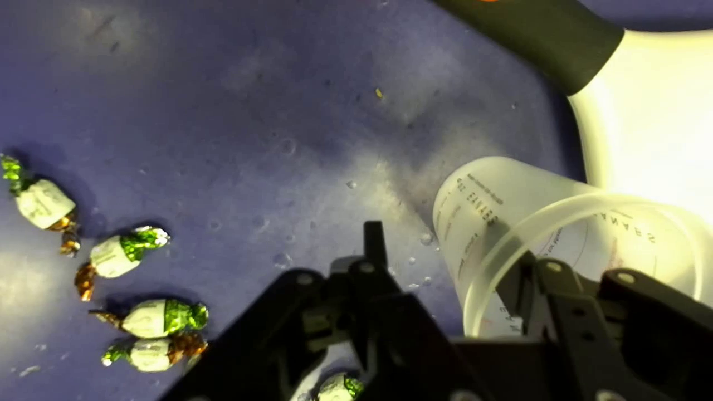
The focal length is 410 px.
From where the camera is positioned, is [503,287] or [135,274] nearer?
[503,287]

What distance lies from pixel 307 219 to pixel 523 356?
160 millimetres

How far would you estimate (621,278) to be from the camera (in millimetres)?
117

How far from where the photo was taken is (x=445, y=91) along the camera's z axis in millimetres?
215

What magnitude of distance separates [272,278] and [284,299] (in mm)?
144

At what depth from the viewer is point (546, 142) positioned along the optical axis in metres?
0.23

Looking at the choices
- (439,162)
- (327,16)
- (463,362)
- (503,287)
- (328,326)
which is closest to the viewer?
(463,362)

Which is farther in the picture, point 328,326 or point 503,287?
point 503,287

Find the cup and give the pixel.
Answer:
(518,201)

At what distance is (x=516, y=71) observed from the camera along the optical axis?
214 millimetres

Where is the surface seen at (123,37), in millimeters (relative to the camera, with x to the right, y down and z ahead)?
(-115, -80, 199)

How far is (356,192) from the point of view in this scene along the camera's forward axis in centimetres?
23.0

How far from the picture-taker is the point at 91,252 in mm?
227

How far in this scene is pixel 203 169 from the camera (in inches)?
8.76

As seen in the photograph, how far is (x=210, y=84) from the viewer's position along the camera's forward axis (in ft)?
0.68

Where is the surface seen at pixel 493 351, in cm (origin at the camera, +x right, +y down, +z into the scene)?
(3.0, 3.4, 9.3)

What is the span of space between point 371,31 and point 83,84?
0.484ft

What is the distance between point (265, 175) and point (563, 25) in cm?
16.1
